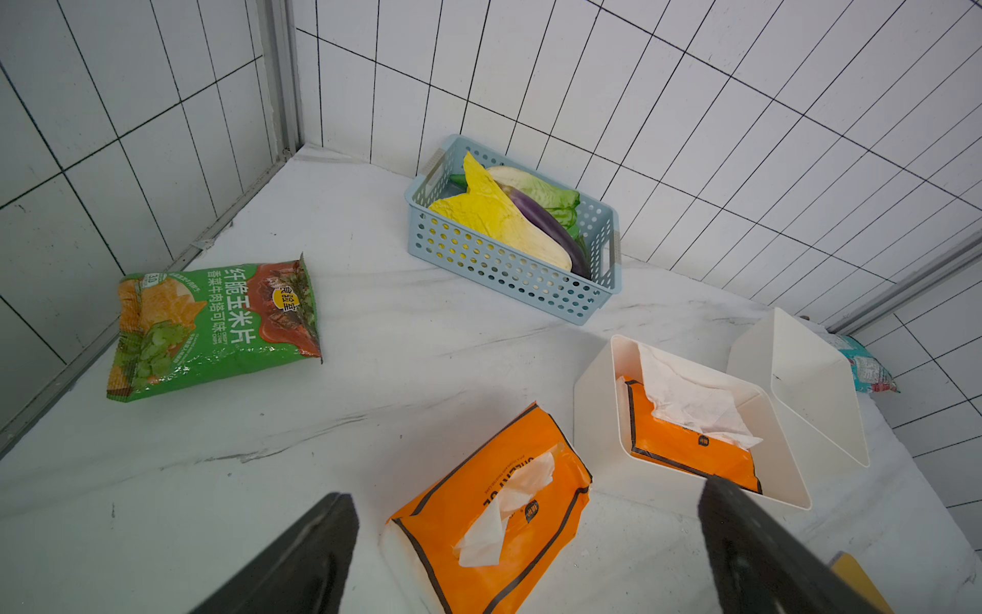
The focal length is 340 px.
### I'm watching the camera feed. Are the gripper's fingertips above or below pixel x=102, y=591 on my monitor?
Above.

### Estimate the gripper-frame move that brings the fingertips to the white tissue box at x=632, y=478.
4.6 in to the right, 7.5 in down, 6.2 in forward.

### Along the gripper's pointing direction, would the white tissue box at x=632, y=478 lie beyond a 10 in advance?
No.

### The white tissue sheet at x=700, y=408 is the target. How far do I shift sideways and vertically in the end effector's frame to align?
8.0 in to the right, 6.5 in down.

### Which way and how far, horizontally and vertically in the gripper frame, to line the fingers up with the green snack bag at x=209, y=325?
9.8 in to the left, 2.1 in down.

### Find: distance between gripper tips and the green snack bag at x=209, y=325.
~12.5 in.

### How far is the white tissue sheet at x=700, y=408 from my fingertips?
~13.5 in.

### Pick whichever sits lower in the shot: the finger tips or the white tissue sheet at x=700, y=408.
The finger tips.

